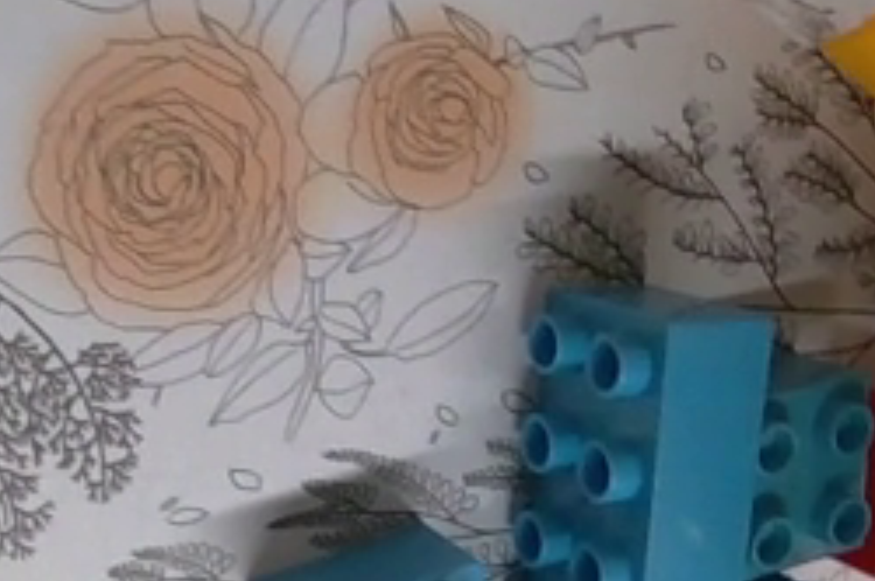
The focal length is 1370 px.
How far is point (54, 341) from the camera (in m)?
0.189
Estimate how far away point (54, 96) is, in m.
0.182
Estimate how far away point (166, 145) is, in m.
0.190
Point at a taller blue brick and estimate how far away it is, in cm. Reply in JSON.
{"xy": [691, 449], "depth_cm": 19.8}
